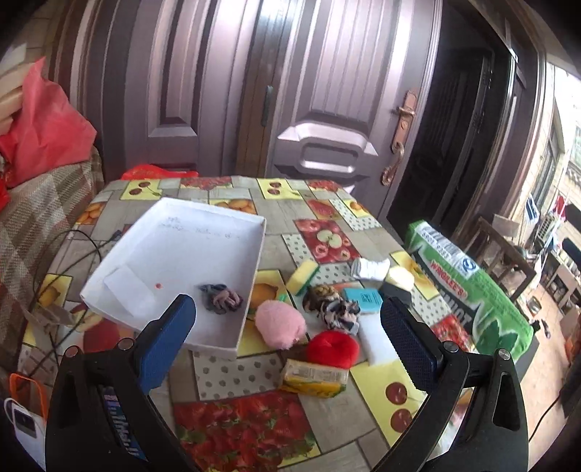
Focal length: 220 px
Of point [292, 326] and point [272, 221], the one farther from the camera is point [272, 221].
Relative to the camera, point [275, 377] sits at a depth of twenty-five centimetres.
In camera coordinates, point [240, 256] has a depth of forty-two centimetres.
